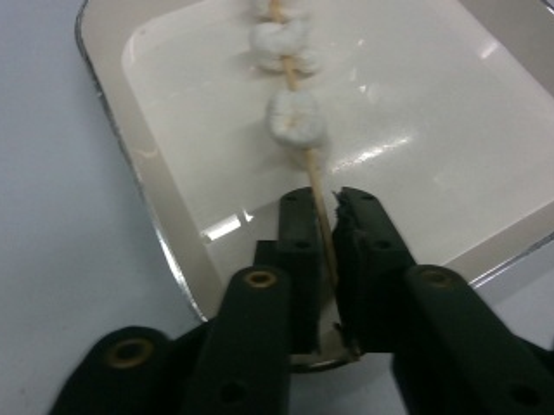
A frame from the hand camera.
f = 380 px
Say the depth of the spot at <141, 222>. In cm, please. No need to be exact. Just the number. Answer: 12
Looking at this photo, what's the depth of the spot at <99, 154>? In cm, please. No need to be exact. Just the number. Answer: 13
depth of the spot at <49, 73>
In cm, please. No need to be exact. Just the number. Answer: 14
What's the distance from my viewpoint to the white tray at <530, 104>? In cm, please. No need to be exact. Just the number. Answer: 13
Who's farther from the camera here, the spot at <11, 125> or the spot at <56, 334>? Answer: spot at <11, 125>
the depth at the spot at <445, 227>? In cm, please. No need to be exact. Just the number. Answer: 12
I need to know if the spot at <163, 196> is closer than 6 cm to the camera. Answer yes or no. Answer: no
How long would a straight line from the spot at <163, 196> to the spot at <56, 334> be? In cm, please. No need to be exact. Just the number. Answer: 5
